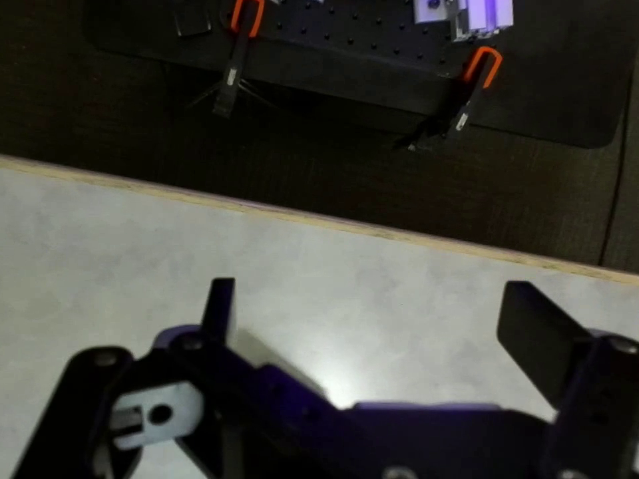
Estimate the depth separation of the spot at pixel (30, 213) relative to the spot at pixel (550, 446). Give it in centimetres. 40.8 centimetres
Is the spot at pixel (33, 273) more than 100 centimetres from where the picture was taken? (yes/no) no
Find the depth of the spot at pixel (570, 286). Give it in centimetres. 56.7 centimetres
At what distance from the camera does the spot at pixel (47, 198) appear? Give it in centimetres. 48.7 centimetres
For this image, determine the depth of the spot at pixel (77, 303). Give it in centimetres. 50.1 centimetres
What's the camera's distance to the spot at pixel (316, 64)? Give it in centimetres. 52.6 centimetres
